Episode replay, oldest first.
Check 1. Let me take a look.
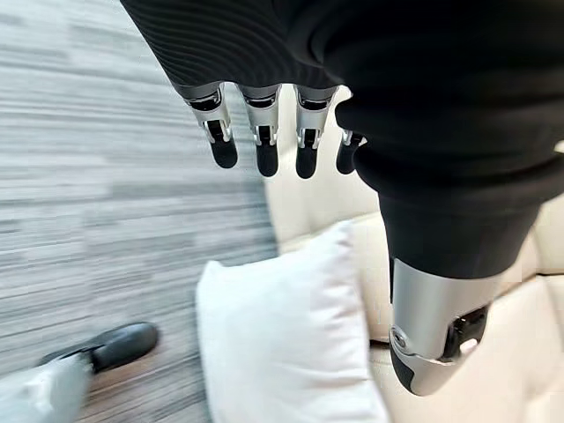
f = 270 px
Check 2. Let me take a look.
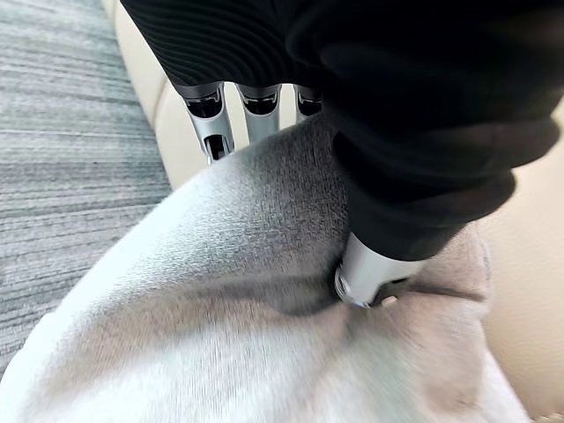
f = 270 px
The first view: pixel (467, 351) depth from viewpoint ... 6.8 cm
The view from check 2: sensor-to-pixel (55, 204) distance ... 33.6 cm
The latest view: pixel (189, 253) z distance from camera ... 7.8 cm
